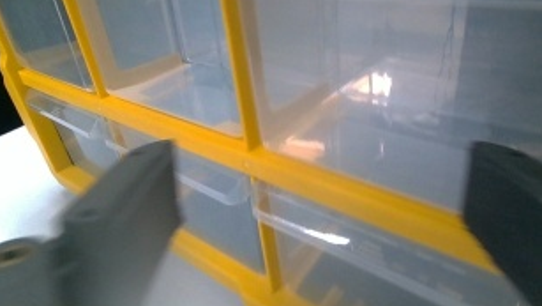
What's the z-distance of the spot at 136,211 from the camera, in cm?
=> About 7.7 cm.
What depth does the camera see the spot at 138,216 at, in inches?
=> 3.0 in.
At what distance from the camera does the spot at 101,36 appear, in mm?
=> Close to 210 mm.
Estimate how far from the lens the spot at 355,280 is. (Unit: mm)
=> 179 mm or so.
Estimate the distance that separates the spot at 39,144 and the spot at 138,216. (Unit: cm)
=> It comes to 31.8 cm.
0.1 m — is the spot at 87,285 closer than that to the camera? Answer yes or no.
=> yes
